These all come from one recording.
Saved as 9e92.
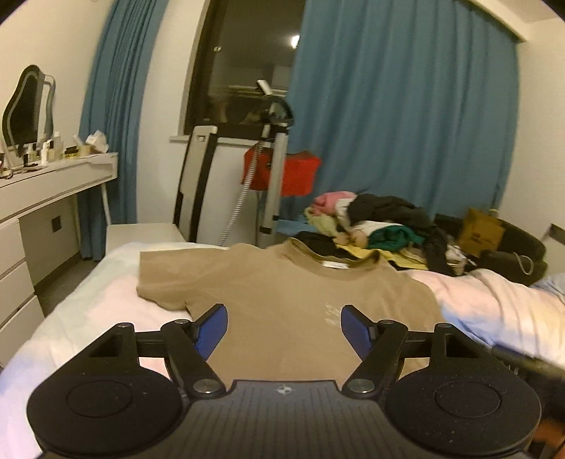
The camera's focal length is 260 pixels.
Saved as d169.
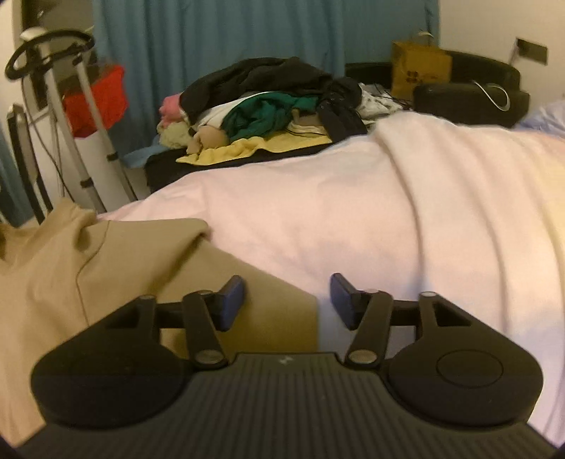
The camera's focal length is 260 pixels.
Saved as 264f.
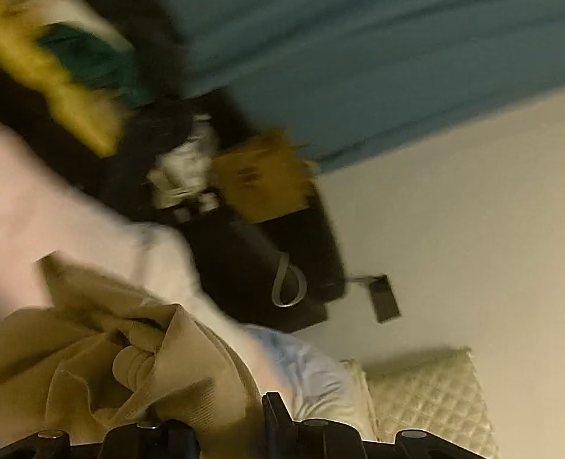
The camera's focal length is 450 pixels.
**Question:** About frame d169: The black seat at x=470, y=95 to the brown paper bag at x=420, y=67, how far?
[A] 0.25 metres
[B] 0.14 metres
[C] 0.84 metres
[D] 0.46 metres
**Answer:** [D]

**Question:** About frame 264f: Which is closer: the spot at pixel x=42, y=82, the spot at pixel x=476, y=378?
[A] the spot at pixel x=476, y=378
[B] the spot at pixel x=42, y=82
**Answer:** [B]

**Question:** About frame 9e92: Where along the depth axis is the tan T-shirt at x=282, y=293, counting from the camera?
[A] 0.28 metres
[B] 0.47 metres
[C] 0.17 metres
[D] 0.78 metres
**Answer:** [B]

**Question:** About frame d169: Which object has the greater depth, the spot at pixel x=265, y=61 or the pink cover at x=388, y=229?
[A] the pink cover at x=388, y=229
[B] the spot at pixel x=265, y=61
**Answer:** [B]

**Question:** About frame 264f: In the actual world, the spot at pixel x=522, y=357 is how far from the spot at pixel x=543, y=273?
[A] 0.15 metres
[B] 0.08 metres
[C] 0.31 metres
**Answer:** [C]

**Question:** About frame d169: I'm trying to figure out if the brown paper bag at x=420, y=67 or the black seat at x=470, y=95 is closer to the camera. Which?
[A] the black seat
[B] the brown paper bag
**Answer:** [A]

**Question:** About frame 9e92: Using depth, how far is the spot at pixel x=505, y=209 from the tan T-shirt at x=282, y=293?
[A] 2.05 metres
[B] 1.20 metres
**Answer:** [A]

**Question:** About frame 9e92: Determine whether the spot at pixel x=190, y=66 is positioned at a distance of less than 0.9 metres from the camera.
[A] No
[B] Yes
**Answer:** [A]

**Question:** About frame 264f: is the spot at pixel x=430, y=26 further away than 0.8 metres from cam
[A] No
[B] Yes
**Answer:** [B]

